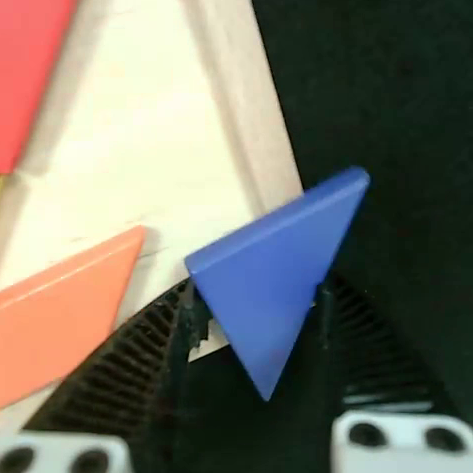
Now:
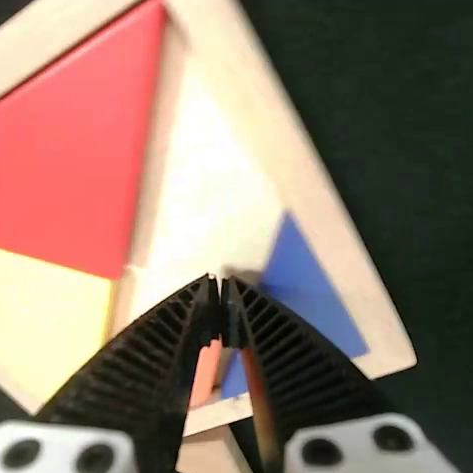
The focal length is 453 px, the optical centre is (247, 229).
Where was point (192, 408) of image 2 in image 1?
hidden
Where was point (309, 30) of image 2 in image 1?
out of view
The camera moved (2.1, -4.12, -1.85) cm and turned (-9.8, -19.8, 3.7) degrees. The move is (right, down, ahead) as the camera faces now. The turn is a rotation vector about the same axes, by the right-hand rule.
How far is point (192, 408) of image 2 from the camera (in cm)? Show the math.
Match in image 1: hidden, so can't triangulate
Depth: about 14.9 cm
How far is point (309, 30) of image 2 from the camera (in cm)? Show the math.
Match in image 1: out of view, so can't triangulate
Depth: about 9.9 cm
